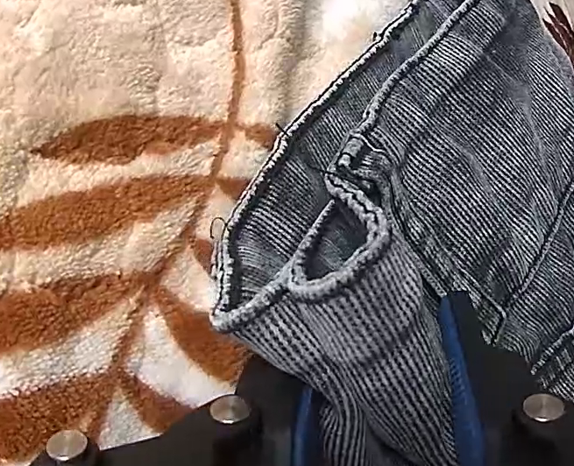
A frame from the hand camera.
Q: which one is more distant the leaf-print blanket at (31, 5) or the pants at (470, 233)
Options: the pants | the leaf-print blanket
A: the pants
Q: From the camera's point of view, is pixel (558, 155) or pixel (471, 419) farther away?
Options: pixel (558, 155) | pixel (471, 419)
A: pixel (558, 155)
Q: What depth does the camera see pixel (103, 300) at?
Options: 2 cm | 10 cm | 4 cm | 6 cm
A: 10 cm
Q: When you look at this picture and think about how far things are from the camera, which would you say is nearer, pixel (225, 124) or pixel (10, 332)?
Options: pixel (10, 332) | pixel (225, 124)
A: pixel (10, 332)
